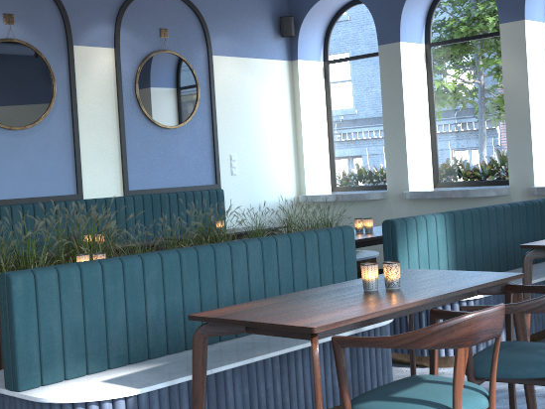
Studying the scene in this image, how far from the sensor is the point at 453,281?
396cm

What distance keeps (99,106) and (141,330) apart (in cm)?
524

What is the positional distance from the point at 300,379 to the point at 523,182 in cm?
514

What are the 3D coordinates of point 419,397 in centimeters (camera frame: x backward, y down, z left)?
(-308, 68, -52)

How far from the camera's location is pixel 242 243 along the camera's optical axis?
15.4 feet

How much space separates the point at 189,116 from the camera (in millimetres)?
9862

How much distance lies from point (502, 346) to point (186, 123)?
21.4 ft

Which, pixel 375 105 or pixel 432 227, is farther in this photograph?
pixel 375 105

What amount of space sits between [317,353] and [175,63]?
708cm

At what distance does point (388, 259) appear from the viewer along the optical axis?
5650 mm

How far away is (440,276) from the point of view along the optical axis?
4164 millimetres

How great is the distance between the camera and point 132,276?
165 inches

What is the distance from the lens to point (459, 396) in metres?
2.95

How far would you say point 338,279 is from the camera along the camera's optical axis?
5.19 m

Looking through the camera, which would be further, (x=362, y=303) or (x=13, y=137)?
(x=13, y=137)

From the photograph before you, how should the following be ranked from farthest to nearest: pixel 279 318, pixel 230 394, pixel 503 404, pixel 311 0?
pixel 311 0
pixel 503 404
pixel 230 394
pixel 279 318

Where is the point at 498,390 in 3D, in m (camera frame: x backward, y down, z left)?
(-4.88, 1.05, -1.27)

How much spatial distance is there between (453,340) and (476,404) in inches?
12.2

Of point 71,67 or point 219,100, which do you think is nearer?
point 71,67

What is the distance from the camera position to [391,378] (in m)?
4.94

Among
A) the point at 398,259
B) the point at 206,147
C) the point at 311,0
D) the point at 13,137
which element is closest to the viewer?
the point at 398,259

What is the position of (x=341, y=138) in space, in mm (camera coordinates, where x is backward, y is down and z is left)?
(-11160, -841, -885)

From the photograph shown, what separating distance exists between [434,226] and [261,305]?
2.48m
